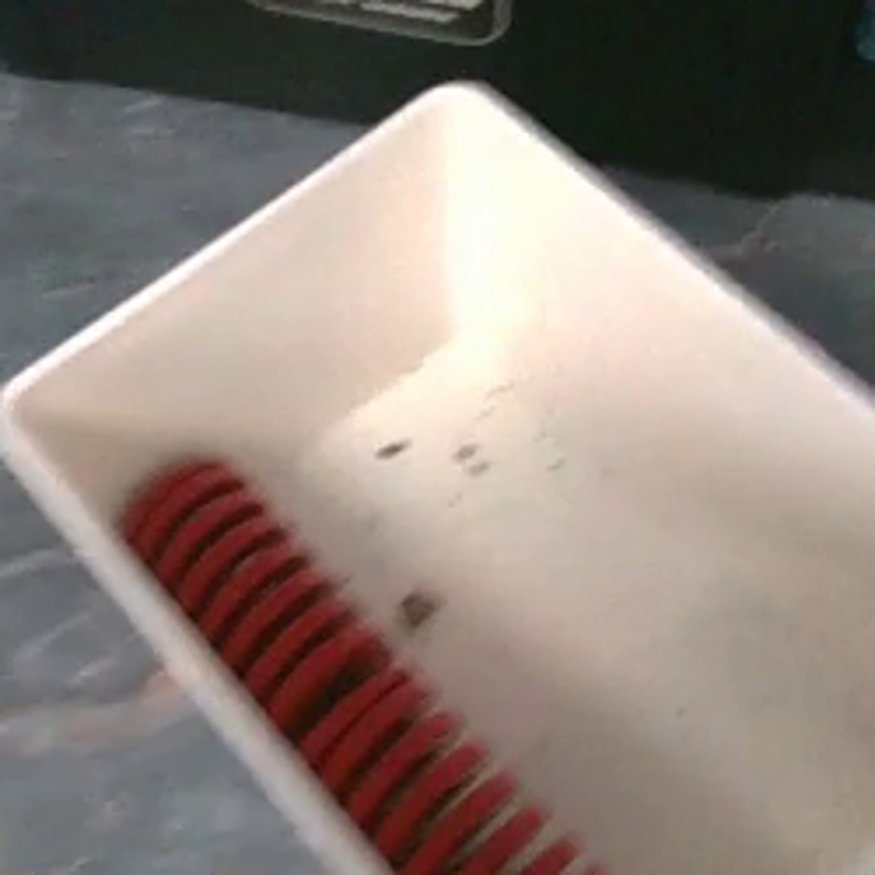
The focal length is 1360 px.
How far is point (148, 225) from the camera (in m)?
0.335
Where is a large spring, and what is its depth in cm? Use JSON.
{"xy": [355, 726], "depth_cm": 23.2}
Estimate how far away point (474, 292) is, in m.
0.292
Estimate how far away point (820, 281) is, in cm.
30.1
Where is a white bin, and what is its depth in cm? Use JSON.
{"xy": [792, 474], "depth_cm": 23.2}
